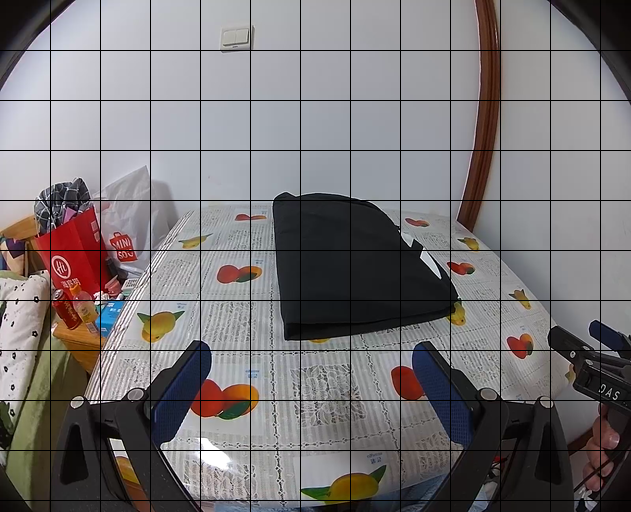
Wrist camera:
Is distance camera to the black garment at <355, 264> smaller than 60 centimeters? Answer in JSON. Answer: {"answer": true}
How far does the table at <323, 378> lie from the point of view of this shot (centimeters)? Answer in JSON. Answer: {"answer_cm": 26.9}
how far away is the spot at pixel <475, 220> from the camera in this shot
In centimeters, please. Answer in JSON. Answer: {"answer_cm": 73.1}
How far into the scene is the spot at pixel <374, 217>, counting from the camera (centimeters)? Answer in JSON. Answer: {"answer_cm": 48.0}
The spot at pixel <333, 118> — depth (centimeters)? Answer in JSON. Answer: {"answer_cm": 56.6}
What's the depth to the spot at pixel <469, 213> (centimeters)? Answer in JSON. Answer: {"answer_cm": 73.4}
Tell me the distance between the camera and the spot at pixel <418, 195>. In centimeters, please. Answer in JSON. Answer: {"answer_cm": 72.5}
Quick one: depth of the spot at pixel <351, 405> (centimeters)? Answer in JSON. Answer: {"answer_cm": 24.1}
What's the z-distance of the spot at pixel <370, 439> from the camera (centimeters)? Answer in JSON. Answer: {"answer_cm": 20.7}
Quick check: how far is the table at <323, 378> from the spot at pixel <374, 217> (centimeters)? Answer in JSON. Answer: {"answer_cm": 34.0}
